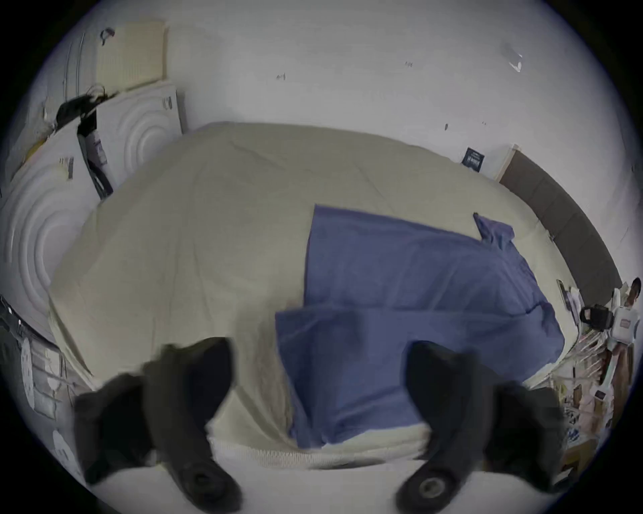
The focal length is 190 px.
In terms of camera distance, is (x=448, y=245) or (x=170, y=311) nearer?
(x=170, y=311)

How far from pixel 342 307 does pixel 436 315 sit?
0.140 m

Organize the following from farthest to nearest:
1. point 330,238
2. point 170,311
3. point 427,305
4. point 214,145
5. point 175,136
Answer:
point 175,136 → point 214,145 → point 330,238 → point 427,305 → point 170,311

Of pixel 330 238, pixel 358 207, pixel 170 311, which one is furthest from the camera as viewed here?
pixel 358 207

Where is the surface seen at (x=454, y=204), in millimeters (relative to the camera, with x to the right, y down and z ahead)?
(392, -159, 461)

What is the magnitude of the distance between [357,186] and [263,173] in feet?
0.737

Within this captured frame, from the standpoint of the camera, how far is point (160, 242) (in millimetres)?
259

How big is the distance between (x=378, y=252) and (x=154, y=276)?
36.1 cm

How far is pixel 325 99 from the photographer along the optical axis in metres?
0.776

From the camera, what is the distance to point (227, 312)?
0.692 ft

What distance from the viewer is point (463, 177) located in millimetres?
676

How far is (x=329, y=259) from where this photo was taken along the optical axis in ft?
0.914

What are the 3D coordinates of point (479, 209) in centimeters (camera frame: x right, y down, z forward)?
(53.6, -16.6, 48.8)

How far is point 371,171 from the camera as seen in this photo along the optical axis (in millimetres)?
492

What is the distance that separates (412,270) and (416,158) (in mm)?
665

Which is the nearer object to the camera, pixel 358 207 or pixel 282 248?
pixel 282 248

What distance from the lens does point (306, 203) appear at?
355 millimetres

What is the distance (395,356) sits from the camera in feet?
0.647

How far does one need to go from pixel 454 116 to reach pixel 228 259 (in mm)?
1347

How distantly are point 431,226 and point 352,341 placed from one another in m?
0.307

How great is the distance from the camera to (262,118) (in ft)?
2.815

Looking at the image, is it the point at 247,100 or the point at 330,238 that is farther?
the point at 247,100

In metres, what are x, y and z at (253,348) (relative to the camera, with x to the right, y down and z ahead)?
(-0.077, 0.102, 0.190)
